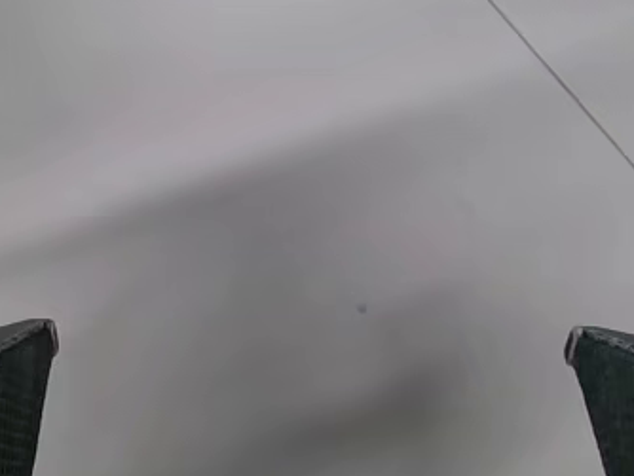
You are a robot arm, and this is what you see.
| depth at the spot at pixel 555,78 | 29.0 cm |
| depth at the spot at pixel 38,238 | 19.0 cm |
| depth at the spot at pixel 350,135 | 24.4 cm |
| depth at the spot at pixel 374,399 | 18.4 cm |
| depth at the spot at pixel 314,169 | 23.2 cm |
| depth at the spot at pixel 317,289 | 20.5 cm |
